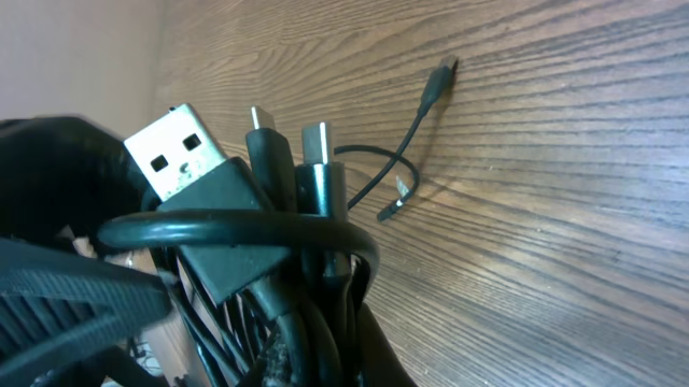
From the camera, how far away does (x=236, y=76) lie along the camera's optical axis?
49.3 centimetres

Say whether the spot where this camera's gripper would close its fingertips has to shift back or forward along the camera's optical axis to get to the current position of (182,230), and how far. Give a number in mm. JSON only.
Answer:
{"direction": "back", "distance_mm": 27}

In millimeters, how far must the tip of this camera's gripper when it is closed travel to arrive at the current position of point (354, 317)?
16

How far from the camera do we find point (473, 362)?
0.22m

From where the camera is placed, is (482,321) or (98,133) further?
(482,321)

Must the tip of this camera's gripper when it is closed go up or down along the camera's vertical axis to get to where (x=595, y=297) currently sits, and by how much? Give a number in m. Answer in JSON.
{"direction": "down", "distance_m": 0.019}

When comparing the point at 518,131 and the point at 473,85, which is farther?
the point at 473,85

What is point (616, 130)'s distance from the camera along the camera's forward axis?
17.4cm

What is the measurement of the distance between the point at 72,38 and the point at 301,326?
867mm

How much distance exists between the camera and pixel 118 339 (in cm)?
9.7

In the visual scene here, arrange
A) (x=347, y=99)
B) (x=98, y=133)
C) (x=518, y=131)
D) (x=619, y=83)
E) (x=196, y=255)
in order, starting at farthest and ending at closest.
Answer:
1. (x=347, y=99)
2. (x=518, y=131)
3. (x=619, y=83)
4. (x=98, y=133)
5. (x=196, y=255)

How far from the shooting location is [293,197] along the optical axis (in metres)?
0.09

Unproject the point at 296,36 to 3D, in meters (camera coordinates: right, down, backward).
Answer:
(-0.051, -0.175, -0.390)

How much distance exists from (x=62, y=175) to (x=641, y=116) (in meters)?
0.26

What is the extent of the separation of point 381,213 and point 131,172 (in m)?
0.18

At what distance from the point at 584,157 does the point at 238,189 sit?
0.18 metres

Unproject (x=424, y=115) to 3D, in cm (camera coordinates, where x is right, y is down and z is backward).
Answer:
(6.1, -5.6, -25.8)

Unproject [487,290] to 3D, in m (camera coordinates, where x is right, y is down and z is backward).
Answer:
(0.090, 0.061, -0.215)

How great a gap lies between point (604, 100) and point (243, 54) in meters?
0.43

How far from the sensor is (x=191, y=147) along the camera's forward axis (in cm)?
8.7

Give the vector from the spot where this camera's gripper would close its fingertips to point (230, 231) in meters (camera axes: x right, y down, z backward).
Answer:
(-0.021, -0.027, 0.028)

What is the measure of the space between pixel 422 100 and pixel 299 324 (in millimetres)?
219

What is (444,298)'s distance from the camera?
23.6 cm

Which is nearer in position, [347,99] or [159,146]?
[159,146]

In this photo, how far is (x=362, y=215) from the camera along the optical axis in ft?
0.97

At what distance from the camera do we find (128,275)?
0.09 metres

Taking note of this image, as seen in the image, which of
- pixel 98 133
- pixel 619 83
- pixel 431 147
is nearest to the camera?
pixel 98 133
